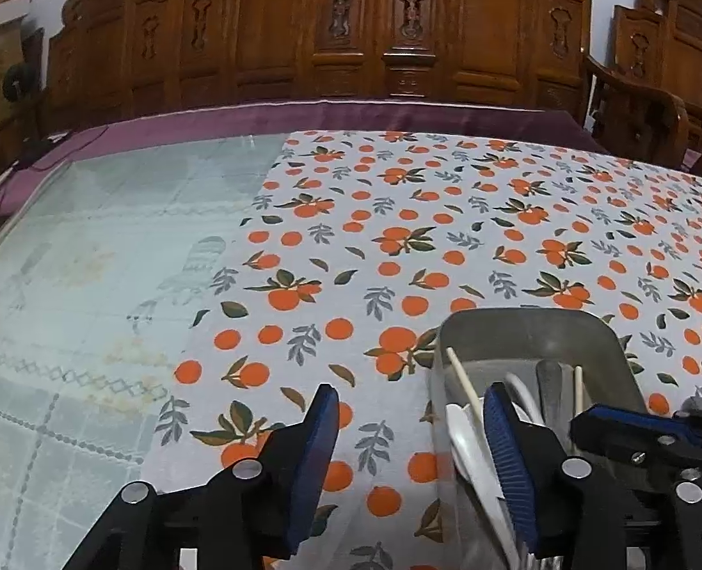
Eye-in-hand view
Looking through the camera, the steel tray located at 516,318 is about 23.9 cm away.
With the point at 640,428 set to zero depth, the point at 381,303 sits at 19.8 cm.
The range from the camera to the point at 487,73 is 105.8 cm.
